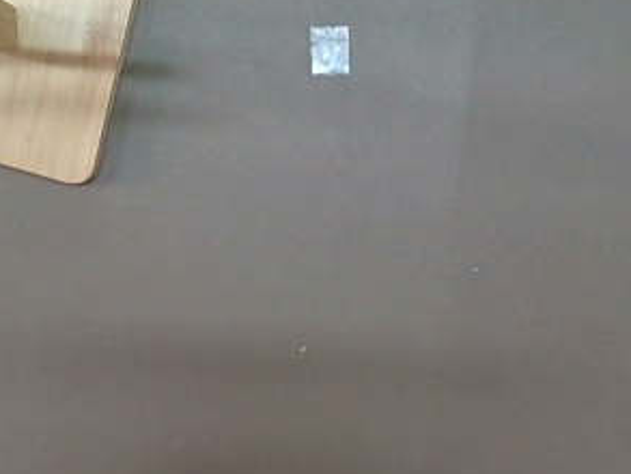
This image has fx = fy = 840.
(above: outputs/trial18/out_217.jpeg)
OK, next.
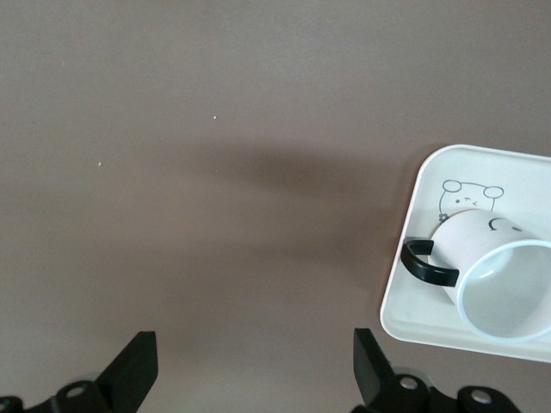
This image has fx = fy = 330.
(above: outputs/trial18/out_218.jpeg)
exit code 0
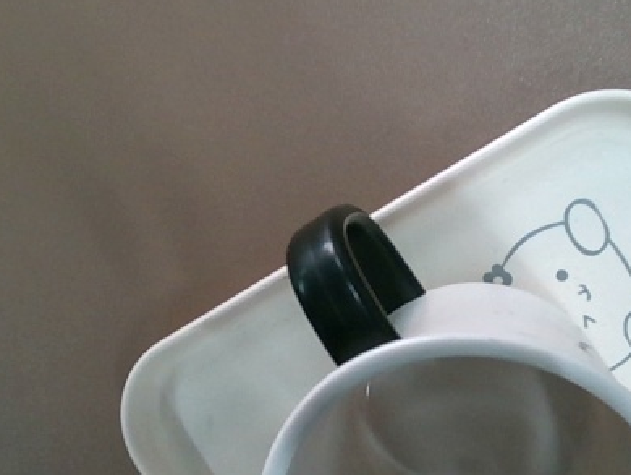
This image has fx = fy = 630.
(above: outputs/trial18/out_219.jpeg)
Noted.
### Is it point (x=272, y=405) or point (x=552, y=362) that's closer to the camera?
point (x=552, y=362)

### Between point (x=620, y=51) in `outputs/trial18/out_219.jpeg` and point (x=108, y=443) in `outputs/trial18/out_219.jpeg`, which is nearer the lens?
point (x=620, y=51) in `outputs/trial18/out_219.jpeg`

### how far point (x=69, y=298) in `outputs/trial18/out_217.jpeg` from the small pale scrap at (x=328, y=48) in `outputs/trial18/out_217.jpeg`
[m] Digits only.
0.24

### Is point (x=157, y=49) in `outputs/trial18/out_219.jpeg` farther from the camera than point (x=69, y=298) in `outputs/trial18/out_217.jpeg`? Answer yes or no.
no

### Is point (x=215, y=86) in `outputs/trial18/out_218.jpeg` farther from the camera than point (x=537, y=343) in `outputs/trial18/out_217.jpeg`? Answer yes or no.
no

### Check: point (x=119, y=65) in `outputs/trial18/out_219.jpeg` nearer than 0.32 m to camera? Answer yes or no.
yes

